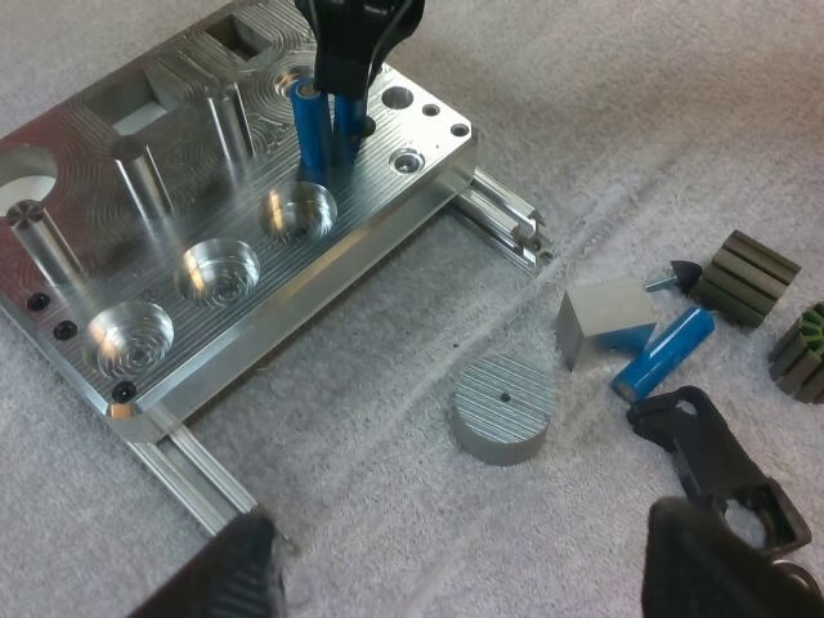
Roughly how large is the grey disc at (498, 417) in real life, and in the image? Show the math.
True span ≈ 5.4 cm
Opposite edges: (484, 462), (518, 360)
Apparent span = √((518 − 484)² + (462 − 360)²) = 108 px
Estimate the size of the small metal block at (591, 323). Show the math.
True span ≈ 5.3 cm
Opposite edges: (556, 333), (652, 307)
Apparent span = √((652 − 556)² + (333 − 307)²) = 99 px
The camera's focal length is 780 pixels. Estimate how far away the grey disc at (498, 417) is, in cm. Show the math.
Distance = focal length × true span / apparent span = 780 × 5.4 / 108 = 39.0 cm
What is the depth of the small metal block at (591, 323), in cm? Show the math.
Distance = focal length × true span / apparent span = 780 × 5.3 / 99 = 41.8 cm
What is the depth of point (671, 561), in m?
0.095
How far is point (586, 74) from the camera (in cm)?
54.3
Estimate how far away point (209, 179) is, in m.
0.414
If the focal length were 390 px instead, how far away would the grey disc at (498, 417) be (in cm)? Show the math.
Distance = focal length × true span / apparent span = 390 × 5.4 / 108 = 19.5 cm
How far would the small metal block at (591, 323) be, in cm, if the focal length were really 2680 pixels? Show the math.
Distance = focal length × true span / apparent span = 2680 × 5.3 / 99 = 143.5 cm
